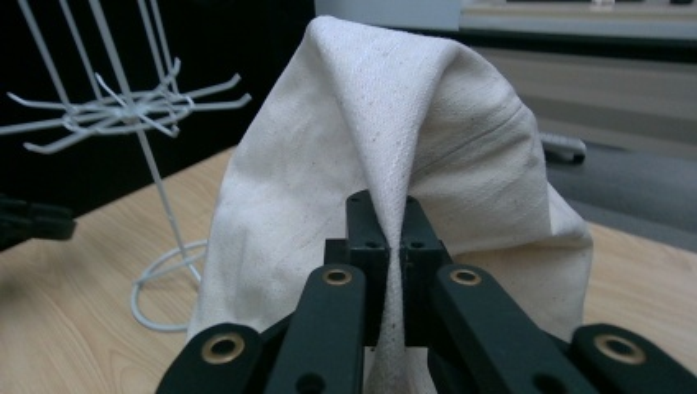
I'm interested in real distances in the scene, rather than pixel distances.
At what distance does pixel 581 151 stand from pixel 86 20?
6.806ft

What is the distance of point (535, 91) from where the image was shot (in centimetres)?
132.8

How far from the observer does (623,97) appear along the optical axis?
3.837ft

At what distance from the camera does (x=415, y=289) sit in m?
0.080

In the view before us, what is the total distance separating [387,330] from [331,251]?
0.023 m

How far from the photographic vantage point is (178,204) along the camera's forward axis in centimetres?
54.9

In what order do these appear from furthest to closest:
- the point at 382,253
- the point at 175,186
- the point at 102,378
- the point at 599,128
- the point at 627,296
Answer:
the point at 599,128
the point at 175,186
the point at 627,296
the point at 102,378
the point at 382,253

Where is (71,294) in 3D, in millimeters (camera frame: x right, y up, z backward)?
(-312, -111, -401)

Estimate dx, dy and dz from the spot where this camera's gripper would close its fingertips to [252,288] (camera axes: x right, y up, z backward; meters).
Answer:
(-0.050, -0.033, -0.041)

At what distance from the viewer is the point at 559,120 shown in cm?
131.6

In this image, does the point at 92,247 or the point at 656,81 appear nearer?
the point at 92,247

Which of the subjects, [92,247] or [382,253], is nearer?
[382,253]

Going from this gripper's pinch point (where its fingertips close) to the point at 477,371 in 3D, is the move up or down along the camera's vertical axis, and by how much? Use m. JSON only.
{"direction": "down", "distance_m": 0.020}

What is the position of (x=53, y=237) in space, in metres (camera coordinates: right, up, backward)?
(-0.331, -0.046, -0.398)

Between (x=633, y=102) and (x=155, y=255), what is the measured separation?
142.6cm

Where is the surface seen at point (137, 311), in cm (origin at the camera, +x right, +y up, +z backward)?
(-22.1, -12.1, -37.3)

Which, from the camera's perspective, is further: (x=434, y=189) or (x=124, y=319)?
(x=124, y=319)

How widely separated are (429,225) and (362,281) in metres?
0.028

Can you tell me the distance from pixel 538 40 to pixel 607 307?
2.737ft

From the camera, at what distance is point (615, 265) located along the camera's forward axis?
0.399 meters

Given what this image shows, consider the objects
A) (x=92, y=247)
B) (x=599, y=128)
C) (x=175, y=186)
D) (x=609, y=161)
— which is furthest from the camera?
(x=609, y=161)

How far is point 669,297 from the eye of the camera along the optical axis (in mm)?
359

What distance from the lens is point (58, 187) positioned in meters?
1.047

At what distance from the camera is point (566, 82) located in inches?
49.44

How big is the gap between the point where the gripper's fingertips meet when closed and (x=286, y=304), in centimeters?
5.4

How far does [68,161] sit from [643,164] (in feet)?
7.696

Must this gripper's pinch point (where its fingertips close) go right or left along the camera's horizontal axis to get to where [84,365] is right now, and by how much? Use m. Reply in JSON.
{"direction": "left", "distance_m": 0.251}
